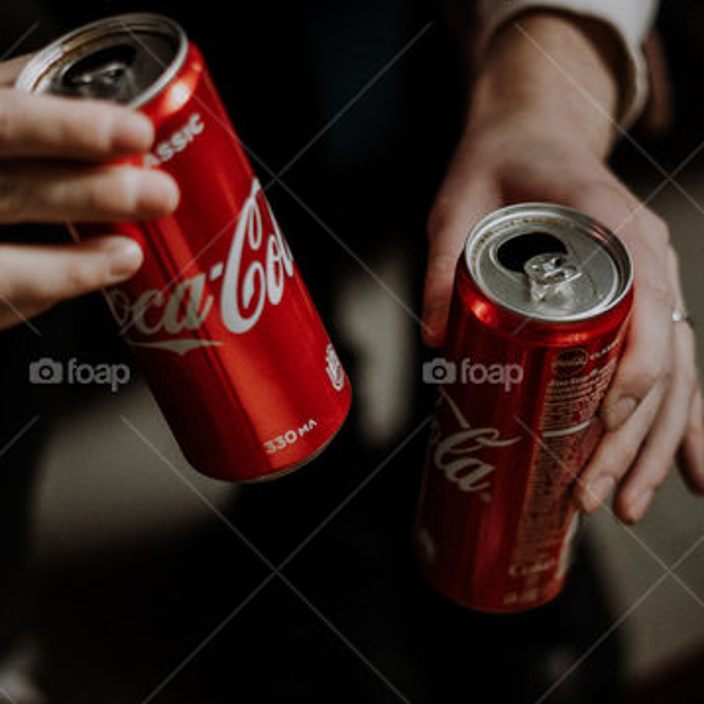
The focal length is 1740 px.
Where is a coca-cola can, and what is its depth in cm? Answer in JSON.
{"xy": [205, 262], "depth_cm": 48.7}
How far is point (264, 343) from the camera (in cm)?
51.6
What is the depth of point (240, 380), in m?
0.52
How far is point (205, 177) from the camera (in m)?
0.48
